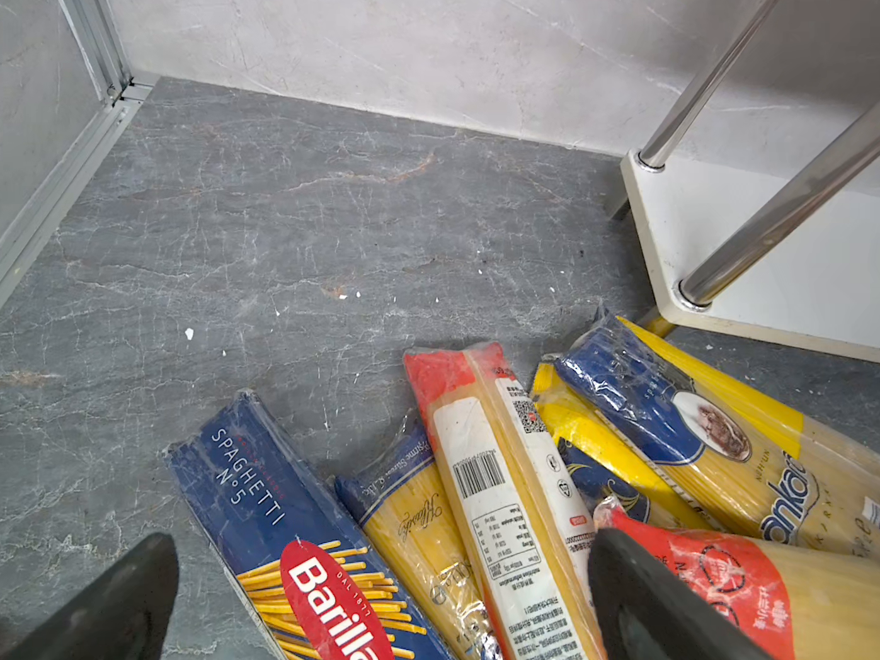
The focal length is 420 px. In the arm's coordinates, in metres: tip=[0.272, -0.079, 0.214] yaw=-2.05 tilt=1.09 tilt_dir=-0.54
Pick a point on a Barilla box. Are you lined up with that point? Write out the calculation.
Barilla box: pixel (305, 550)
Spot straight below the gripper: (346, 609)
Error right in the picture ≈ -0.024 m
Error up in the picture ≈ 0.026 m
Picture right, in the arm's axes = (cos(yaw), sin(yaw)) = (cos(-2.05), sin(-2.05)) = (-0.461, -0.887)
Picture up, in the arm's axes = (-sin(yaw), cos(yaw)) = (0.887, -0.461)
Move = error right × picture right + error up × picture up = -0.024 × (-0.461, -0.887) + 0.026 × (0.887, -0.461) = (0.034, 0.009) m
Goal = tip + move = (0.272, -0.079) + (0.034, 0.009) = (0.306, -0.070) m
Length of the move = √(0.034² + 0.009²) = 0.035 m
Lined up (within 0.02 m)? 0.035 ≥ 0.02, so no
